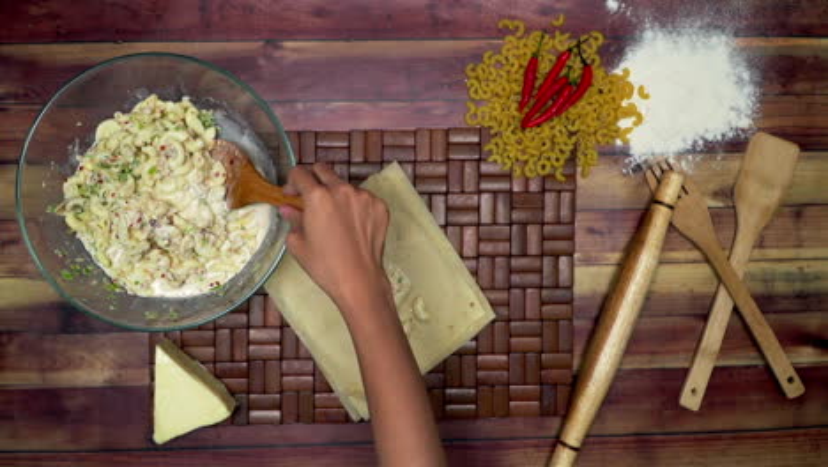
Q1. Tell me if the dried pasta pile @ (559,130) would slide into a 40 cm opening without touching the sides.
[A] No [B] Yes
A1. B

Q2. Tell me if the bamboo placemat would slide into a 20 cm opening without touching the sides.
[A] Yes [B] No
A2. B

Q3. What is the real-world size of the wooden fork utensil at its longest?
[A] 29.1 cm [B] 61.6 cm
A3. A

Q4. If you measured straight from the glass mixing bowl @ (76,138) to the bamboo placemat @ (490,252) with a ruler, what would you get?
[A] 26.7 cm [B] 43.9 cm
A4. B

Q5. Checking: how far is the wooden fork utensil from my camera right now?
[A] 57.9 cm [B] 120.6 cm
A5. B

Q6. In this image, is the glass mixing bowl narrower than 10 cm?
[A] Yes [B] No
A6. B

